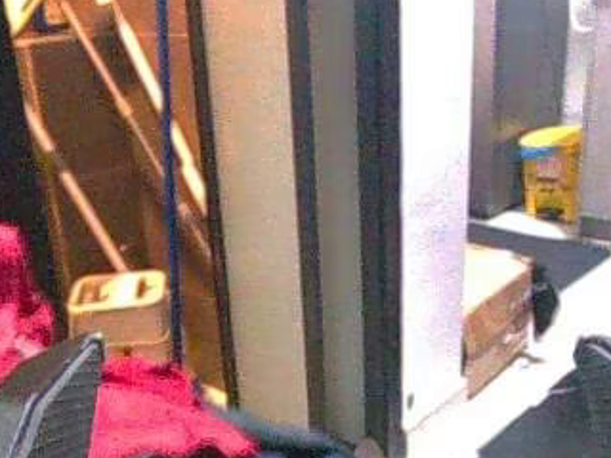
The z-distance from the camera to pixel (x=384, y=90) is 111 cm.
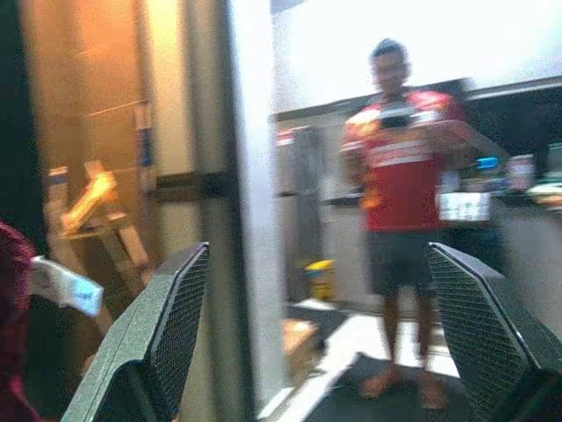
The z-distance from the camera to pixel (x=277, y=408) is 119 cm.
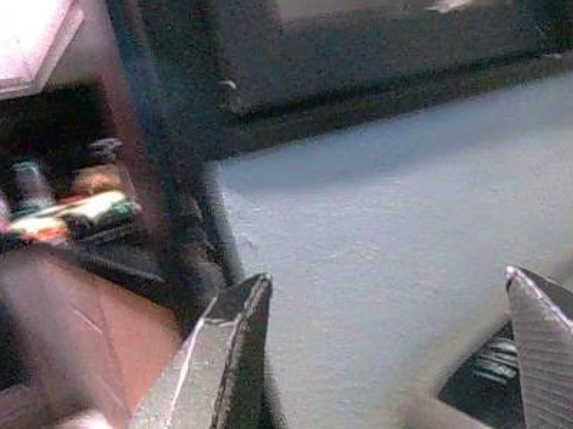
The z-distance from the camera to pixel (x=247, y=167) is 54 cm.
